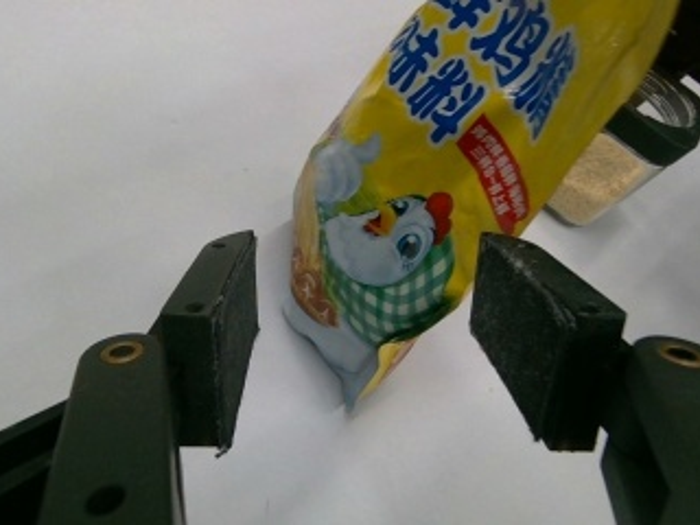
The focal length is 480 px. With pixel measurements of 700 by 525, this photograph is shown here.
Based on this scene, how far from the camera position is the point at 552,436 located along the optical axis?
0.269ft

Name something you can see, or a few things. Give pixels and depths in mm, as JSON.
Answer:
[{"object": "pouch", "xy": [436, 187], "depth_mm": 153}]

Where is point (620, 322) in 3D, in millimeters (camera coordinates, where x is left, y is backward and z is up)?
(-41, -75, -9)

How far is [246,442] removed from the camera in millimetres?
187

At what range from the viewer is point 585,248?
324 millimetres

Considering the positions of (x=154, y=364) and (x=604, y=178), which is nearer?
(x=154, y=364)

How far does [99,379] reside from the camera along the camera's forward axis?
0.207ft

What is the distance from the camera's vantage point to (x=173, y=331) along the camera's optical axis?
73mm

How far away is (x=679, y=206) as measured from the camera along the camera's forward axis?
389 mm

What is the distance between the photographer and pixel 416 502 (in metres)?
0.20

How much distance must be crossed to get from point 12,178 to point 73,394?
0.20 metres

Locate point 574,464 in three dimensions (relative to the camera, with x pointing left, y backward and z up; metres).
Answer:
(-0.109, -0.239, -0.099)

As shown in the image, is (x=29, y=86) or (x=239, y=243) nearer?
(x=239, y=243)

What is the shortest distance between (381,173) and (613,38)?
73 millimetres

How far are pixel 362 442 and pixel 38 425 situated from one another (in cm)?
15.9

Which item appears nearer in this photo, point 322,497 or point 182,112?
point 322,497

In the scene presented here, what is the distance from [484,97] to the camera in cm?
13.9

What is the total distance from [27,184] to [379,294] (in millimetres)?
169
